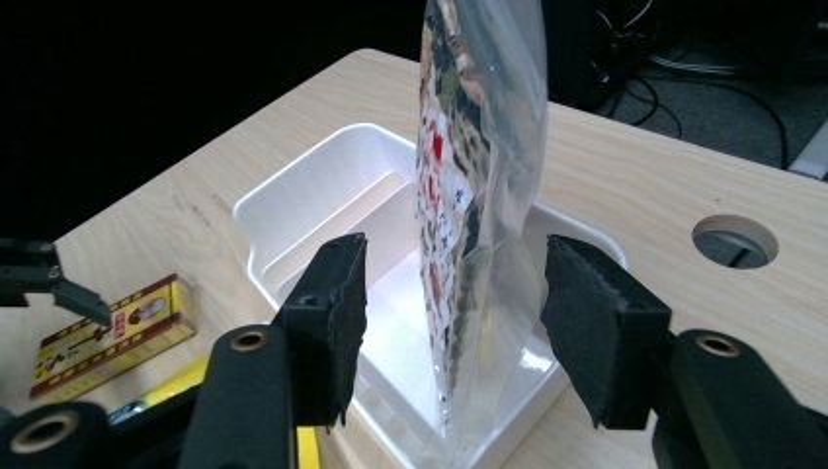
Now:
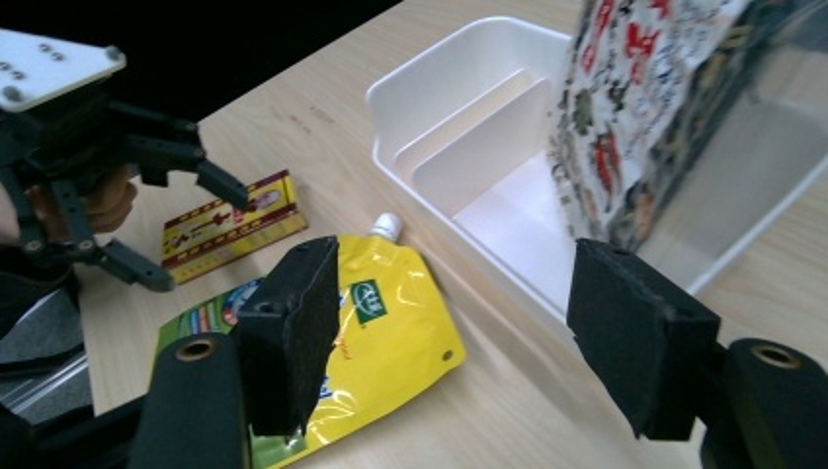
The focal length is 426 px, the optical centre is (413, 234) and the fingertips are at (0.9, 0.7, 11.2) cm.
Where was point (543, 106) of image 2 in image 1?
[412, 207]
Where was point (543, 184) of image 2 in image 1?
[417, 283]
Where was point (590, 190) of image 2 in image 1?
[434, 311]
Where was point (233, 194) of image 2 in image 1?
[95, 313]
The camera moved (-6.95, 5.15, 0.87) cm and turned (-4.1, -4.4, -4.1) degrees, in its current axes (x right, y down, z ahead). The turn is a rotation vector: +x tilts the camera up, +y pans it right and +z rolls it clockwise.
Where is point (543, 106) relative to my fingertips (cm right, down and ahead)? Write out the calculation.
In image 1: (412, 207)
Lens distortion: small
Corrected for the turn = (412, 207) rotated by (4.1, 4.4, 4.1) degrees = (448, 177)
Disparity in x = 448 - 543 = -95 px
Pixels from centre = 448 - 413 = 35 px
Depth = (focal length * move right - pixels from centre * move ahead) / disparity = (426 * (-6.95) - 35 * 0.87) / (-95) = (-2960.7 - 30.45) / (-95) = -2991.15 / (-95) = 31.5 cm
Right of the camera = (x - centre x) * depth / focal length = (543 - 413) * 31.5 / 426 = 9.6 cm
Down from the camera = (y - centre y) * depth / focal length = (106 - 234) * 31.5 / 426 = -9.5 cm
Offset = (right, down, depth) - fingertips = (9.6, -9.5, 31.5) - (0.9, 0.7, 11.2) = (8.7, -10.2, 20.3) cm
Between the fingers? no
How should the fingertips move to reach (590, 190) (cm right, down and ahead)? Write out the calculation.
In image 1: (434, 311)
Lens distortion: small
Corrected for the turn = (434, 311) rotated by (4.1, 4.4, 4.1) degrees = (462, 283)
Disparity in x = 462 - 590 = -128 px
Pixels from centre = 462 - 413 = 49 px
Depth = (focal length * move right - pixels from centre * move ahead) / disparity = (426 * (-6.95) - 49 * 0.87) / (-128) = (-2960.7 - 42.63) / (-128) = -3003.33 / (-128) = 23.5 cm
Right of the camera = (x - centre x) * depth / focal length = (590 - 413) * 23.5 / 426 = 9.8 cm
Down from the camera = (y - centre y) * depth / focal length = (190 - 234) * 23.5 / 426 = -2.4 cm
Offset = (right, down, depth) - fingertips = (9.8, -2.4, 23.5) - (0.9, 0.7, 11.2) = (8.9, -3.1, 12.3) cm
Between the fingers? no
